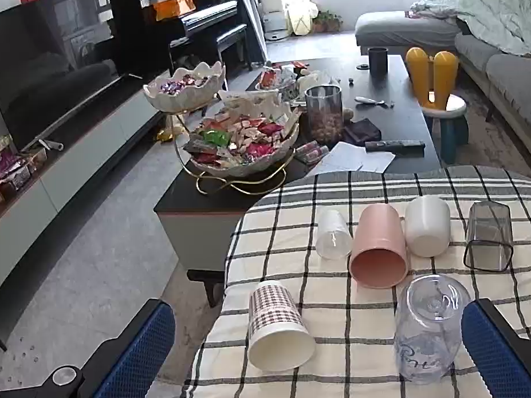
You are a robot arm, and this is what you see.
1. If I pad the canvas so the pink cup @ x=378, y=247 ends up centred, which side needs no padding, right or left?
left
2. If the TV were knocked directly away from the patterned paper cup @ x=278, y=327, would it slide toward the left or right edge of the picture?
left
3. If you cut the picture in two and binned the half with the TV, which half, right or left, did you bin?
left
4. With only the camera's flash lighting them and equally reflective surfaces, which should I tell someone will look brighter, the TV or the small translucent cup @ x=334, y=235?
the small translucent cup
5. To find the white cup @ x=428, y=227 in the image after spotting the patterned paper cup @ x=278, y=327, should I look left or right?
right
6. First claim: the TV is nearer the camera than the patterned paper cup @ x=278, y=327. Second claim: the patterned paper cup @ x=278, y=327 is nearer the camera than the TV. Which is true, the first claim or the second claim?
the second claim
